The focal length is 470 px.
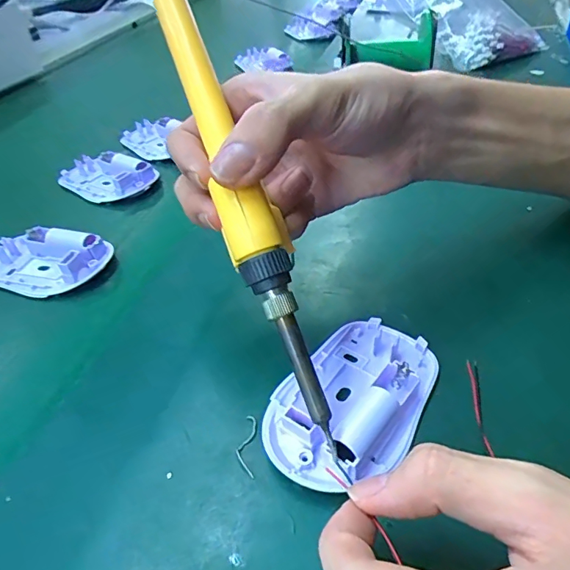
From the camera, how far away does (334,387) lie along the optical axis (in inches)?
8.85

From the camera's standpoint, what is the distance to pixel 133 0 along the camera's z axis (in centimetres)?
87.8

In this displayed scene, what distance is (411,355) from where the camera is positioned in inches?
9.27

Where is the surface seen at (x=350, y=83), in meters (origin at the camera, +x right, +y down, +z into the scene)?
(0.027, -0.082, 0.191)

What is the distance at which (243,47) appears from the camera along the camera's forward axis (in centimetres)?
117.9

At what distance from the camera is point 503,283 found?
308mm

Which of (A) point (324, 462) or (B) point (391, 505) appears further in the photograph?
(A) point (324, 462)

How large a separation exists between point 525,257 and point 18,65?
2.505 feet

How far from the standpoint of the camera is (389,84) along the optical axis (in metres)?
0.20

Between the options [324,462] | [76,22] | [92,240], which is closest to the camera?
[324,462]

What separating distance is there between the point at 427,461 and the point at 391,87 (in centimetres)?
15.2

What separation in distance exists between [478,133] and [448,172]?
24 millimetres

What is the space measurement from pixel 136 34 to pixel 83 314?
0.68 meters

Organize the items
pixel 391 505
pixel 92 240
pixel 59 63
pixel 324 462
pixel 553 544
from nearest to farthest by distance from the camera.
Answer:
pixel 553 544
pixel 391 505
pixel 324 462
pixel 92 240
pixel 59 63

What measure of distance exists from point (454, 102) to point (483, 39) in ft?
1.22

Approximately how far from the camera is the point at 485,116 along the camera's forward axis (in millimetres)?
237

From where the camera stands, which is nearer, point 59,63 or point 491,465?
point 491,465

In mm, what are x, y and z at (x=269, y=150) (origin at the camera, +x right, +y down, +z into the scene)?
(-6, -49, 170)

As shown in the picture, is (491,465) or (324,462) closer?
(491,465)

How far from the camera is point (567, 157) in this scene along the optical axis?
257 millimetres

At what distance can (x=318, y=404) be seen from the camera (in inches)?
6.97

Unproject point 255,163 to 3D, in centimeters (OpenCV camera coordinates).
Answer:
(-1.1, -4.4, 16.9)

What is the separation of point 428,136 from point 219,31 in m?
1.00
